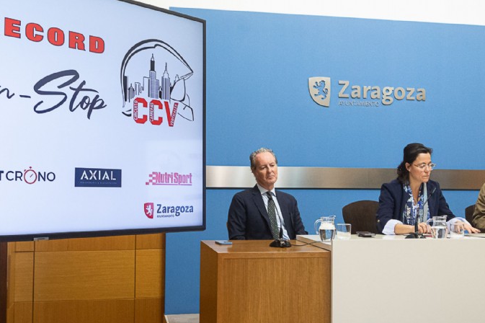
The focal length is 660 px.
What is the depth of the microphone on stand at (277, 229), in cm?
287.3
